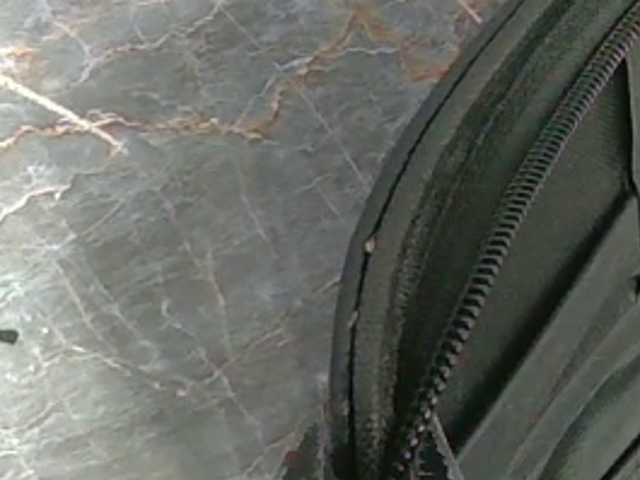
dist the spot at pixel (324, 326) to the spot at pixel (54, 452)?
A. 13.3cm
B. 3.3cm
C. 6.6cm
C
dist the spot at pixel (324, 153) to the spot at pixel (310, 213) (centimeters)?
1.4cm.
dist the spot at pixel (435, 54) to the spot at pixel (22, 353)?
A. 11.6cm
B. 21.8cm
A
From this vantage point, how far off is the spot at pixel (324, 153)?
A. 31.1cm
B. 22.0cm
B
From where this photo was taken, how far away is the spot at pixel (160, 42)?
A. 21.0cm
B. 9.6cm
A
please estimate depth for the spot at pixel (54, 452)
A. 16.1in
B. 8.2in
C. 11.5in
B
